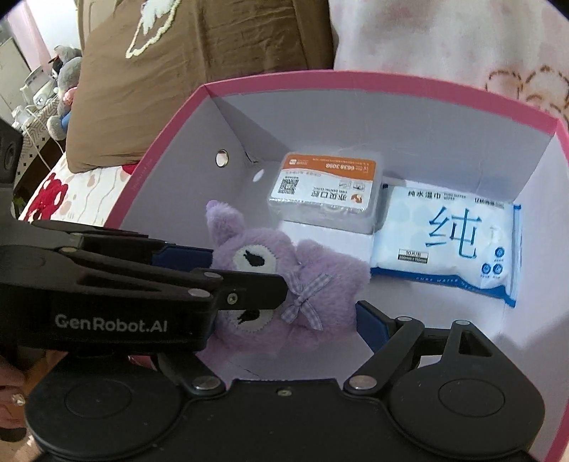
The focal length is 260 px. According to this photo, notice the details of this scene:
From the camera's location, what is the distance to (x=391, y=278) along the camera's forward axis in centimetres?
18.2

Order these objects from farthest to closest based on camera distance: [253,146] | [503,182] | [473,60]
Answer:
[253,146] → [503,182] → [473,60]

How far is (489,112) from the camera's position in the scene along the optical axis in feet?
0.361

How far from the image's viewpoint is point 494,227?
145mm

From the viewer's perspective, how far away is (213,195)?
245 millimetres

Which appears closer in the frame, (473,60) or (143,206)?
(473,60)

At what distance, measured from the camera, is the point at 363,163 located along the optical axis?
19.6 cm

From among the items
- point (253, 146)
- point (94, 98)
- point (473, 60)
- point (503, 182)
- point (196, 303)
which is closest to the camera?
point (196, 303)

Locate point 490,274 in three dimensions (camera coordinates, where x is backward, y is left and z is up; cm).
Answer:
(-13.8, -13.9, -1.9)

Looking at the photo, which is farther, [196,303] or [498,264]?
[498,264]

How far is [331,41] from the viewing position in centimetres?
19.1

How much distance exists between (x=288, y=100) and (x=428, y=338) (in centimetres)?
17.9

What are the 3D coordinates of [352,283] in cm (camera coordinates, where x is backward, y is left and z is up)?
(-13.3, -3.5, -2.0)

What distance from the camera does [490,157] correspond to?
0.139m

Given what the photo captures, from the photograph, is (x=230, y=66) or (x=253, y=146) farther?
(x=253, y=146)

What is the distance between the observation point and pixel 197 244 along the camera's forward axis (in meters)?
0.239

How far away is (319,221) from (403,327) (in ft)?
0.443

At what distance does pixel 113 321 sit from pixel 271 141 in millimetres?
214

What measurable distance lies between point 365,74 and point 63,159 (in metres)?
0.793

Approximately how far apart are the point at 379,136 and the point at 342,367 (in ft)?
0.557

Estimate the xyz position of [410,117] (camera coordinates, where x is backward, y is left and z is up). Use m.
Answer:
(-0.148, -0.084, 0.086)

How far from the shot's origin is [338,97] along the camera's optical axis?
15.9 cm

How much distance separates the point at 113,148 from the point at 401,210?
1.378 feet
